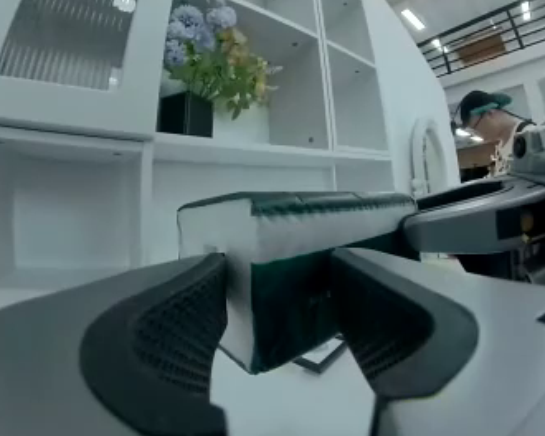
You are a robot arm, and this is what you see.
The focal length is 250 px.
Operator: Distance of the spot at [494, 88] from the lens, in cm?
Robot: Approximately 254.4 centimetres.
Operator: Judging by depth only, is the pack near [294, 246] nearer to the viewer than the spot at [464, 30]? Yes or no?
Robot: Yes.
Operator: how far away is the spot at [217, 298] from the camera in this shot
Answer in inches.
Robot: It's 4.0 inches away.
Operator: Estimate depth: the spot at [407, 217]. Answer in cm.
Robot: Approximately 14.2 centimetres.
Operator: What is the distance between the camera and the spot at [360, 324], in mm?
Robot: Close to 93 millimetres.
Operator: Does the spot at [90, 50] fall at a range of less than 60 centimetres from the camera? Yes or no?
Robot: Yes.
